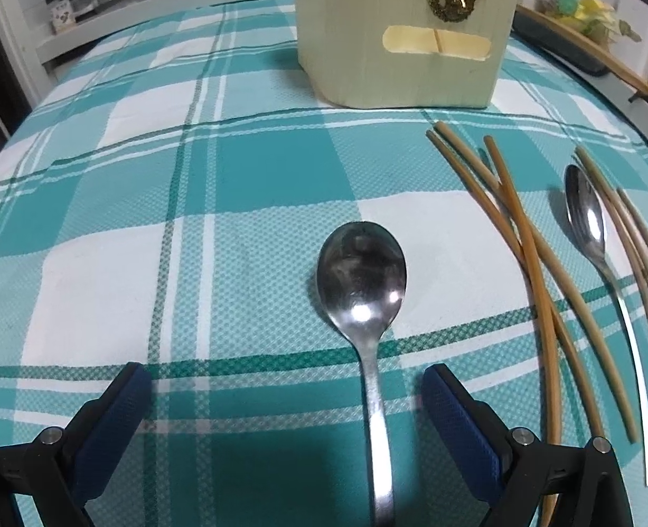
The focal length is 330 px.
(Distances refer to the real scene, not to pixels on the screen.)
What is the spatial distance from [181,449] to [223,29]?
483mm

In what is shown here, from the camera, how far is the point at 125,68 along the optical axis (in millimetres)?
298

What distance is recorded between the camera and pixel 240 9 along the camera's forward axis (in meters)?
0.439

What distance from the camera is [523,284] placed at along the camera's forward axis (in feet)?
0.451

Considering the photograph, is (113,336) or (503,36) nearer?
(113,336)

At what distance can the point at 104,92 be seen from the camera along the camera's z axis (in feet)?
0.846

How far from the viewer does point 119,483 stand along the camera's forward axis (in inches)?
3.20

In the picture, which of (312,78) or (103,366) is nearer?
(103,366)

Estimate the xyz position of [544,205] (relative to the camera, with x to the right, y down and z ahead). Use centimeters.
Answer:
(14.3, -3.8, 17.3)

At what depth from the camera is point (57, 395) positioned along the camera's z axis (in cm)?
9.6

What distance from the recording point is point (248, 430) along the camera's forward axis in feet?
0.328

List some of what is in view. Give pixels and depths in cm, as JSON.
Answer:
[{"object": "steel spoon", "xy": [360, 277], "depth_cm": 12.2}, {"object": "teal checked tablecloth", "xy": [102, 251], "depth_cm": 14.0}]

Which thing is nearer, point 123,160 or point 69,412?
point 69,412

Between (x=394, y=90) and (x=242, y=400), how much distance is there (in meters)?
0.217

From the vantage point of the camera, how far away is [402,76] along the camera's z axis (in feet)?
0.653

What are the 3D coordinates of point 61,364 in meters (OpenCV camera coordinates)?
(-0.115, 0.045, 0.105)

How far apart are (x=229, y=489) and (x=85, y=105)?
362mm

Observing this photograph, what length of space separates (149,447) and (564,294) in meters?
0.200
